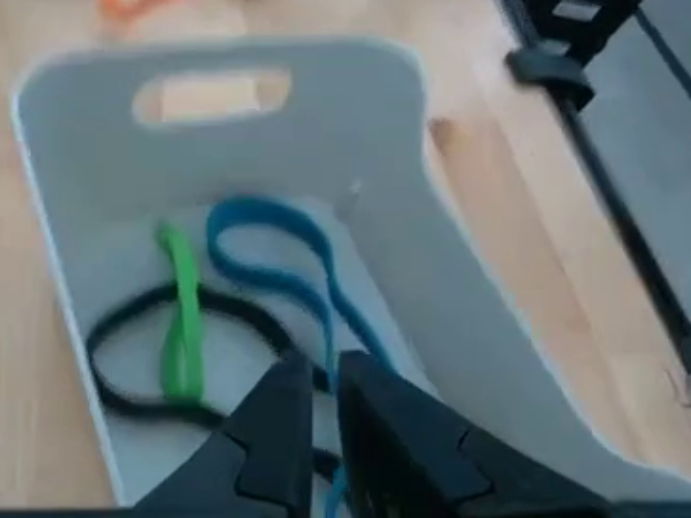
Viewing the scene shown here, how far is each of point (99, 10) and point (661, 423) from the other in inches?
12.55

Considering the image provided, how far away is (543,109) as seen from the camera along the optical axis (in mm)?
378

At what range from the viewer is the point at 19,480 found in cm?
17.2

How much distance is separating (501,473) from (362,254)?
0.20m

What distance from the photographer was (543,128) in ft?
1.20

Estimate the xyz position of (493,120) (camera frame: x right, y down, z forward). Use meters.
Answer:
(0.080, -0.076, 0.355)

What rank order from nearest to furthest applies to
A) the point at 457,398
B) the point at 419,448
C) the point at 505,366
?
the point at 419,448, the point at 505,366, the point at 457,398

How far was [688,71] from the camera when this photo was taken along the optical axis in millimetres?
2296

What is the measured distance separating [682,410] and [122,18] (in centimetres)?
31.5

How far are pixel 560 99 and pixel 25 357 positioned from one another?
1.085 feet

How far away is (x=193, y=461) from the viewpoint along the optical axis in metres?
0.07

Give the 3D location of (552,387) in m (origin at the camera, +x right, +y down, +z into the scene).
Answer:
(0.061, 0.038, 0.192)

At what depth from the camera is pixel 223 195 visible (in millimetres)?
249

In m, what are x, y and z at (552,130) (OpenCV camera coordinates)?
(0.116, -0.073, 0.369)

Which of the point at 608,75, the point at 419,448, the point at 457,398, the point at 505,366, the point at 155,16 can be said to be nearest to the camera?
the point at 419,448

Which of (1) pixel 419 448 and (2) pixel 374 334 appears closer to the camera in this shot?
(1) pixel 419 448

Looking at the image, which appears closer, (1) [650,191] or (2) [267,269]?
(2) [267,269]

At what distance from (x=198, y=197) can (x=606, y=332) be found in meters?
0.19

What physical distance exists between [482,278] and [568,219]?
13.9 centimetres

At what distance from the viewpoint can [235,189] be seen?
9.78 inches

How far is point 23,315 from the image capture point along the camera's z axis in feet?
0.65

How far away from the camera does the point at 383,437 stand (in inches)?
3.11
